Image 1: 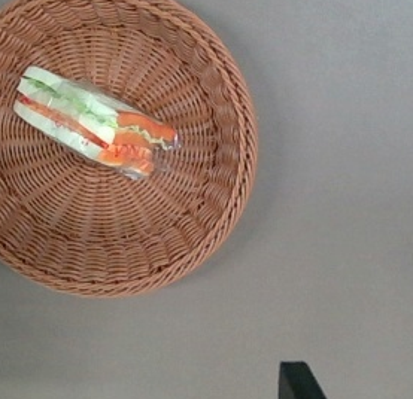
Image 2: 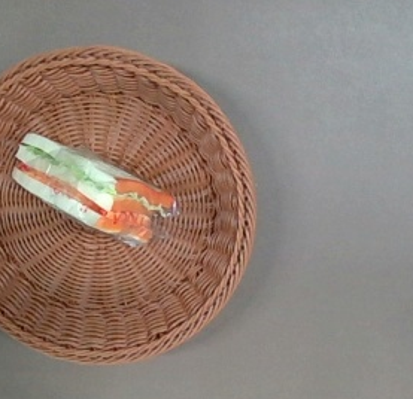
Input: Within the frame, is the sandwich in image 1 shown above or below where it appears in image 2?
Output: Above
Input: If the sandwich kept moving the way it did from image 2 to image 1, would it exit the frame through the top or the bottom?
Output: The top
